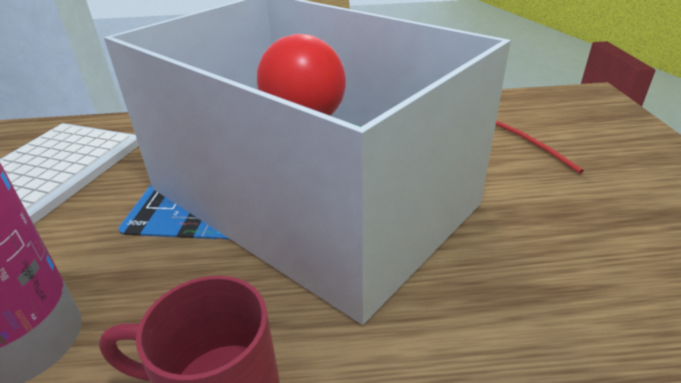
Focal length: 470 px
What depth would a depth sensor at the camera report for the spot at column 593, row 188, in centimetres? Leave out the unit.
50.8
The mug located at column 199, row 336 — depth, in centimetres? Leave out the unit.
33.6
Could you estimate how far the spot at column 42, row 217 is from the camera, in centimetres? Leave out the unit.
49.3
